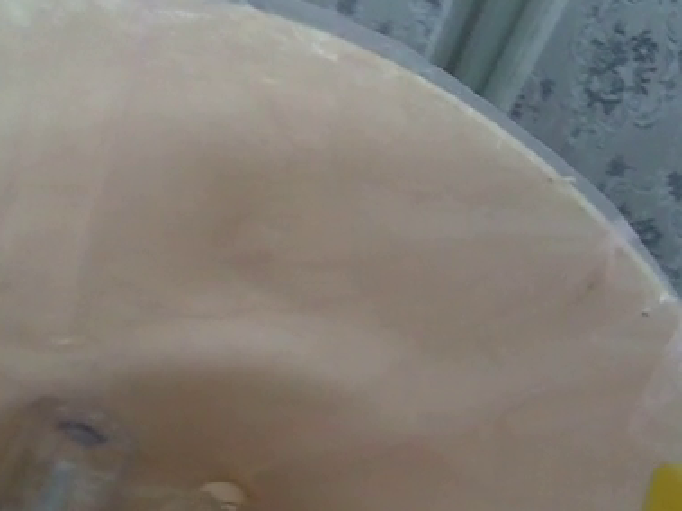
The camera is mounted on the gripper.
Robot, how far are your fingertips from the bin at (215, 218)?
About 0.152 m.

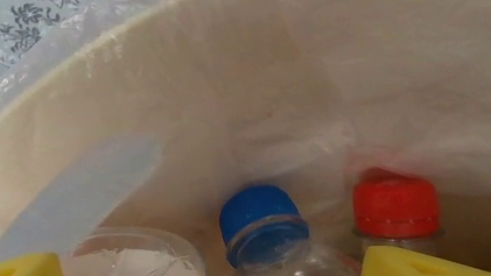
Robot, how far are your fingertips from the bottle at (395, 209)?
About 0.097 m.

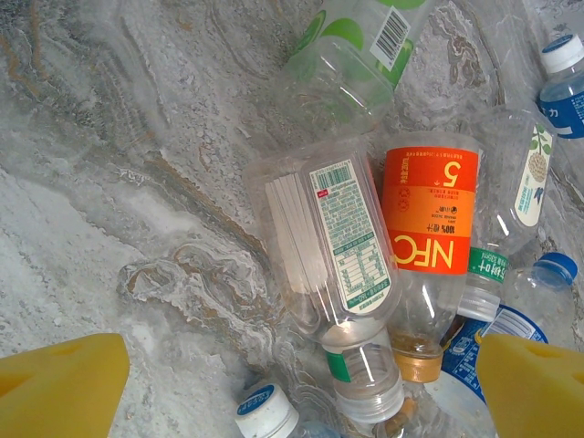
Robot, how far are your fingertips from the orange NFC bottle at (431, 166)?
About 0.158 m.

